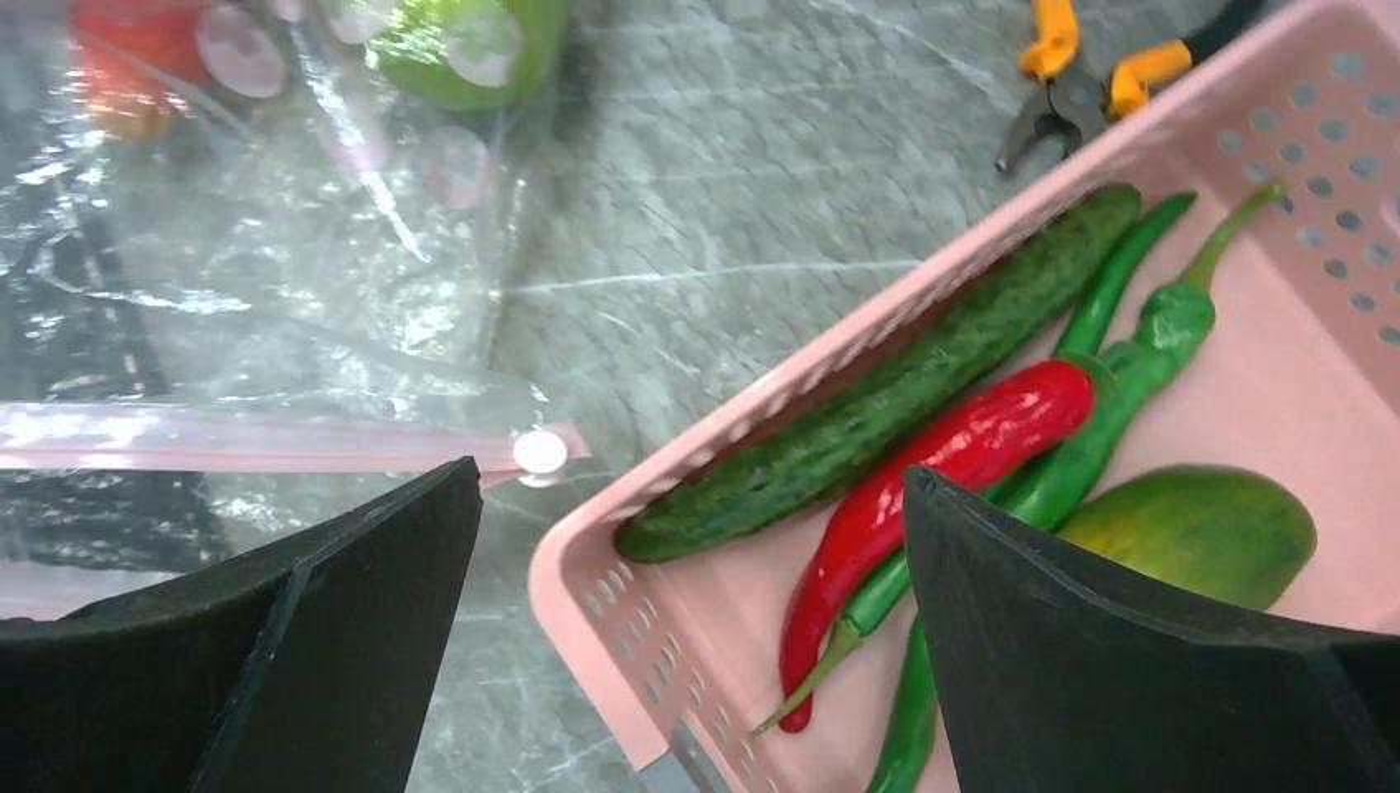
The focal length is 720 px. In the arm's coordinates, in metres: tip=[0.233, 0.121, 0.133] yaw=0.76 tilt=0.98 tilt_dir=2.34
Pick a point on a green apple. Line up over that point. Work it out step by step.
Green apple: pixel (464, 50)
Going straight down, the gripper lands at: (702, 478)
Gap right in the image: about -0.081 m
Gap up in the image: about 0.143 m
Image right, in the arm's axes = (cos(yaw), sin(yaw)) = (cos(0.76), sin(0.76)) = (0.725, 0.689)
Image up, in the arm's axes = (-sin(yaw), cos(yaw)) = (-0.689, 0.725)
Move = gap right * image right + gap up * image up = -0.081 * (0.725, 0.689) + 0.143 * (-0.689, 0.725) = (-0.157, 0.048) m
Goal = tip + move = (0.233, 0.121) + (-0.157, 0.048) = (0.076, 0.169) m
Length of the move = sqrt((-0.157)^2 + 0.048^2) = 0.164 m
Already lined up (within 0.02 m)? 0.164 >= 0.02, so no
